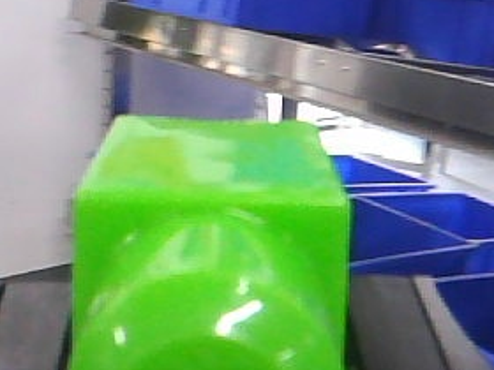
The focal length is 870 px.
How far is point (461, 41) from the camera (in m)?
1.92
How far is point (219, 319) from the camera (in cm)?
8.0
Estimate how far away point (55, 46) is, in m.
2.35
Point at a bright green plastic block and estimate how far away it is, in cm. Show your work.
Position in the image: (212, 199)
Opposite edges: (71, 332), (347, 335)
Size in the image = √((347 - 71)² + (335 - 332)²) = 276 px
True size ≈ 2.7 cm
Depth = focal length × true size / size in the image = 870 × 2.7 / 276 = 8.5 cm
